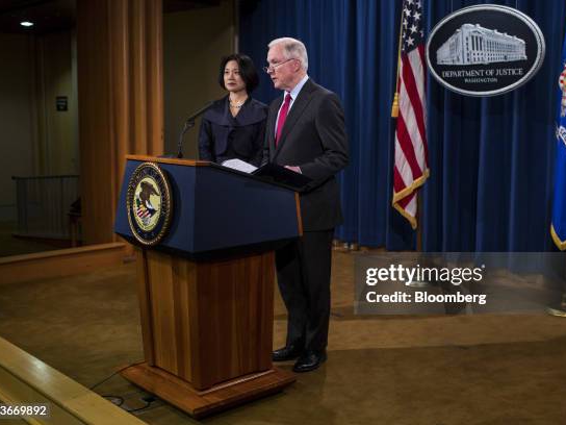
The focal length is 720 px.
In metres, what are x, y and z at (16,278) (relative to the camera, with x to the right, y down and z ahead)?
(-1.93, 0.48, 5.26)

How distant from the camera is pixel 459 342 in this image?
3.74 metres

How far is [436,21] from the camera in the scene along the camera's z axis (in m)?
5.48

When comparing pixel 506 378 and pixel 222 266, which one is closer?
pixel 222 266

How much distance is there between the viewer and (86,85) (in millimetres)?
6071

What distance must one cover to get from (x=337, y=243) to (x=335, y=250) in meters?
0.08

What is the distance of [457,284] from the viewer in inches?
196

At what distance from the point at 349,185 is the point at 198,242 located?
3.85 meters

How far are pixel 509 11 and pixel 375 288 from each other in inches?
81.2

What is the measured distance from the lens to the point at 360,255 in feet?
20.1

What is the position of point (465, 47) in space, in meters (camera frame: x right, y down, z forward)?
(1.23, -1.11, 4.82)

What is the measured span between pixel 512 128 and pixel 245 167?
2.91m

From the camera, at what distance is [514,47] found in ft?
15.3

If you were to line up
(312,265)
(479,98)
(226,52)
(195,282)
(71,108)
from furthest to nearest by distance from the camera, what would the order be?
(71,108), (226,52), (479,98), (312,265), (195,282)

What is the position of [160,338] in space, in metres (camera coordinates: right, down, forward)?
(-0.49, 0.50, 2.87)

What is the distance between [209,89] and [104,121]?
78.0 inches

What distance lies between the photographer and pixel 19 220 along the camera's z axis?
8.38 m

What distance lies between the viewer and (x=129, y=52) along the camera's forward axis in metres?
5.82

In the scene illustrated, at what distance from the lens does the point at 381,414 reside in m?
2.79

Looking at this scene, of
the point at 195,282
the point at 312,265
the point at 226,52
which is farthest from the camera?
the point at 226,52

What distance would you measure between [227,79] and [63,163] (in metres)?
7.28

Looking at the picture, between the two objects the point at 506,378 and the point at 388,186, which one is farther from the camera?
the point at 388,186

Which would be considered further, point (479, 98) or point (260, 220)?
point (479, 98)
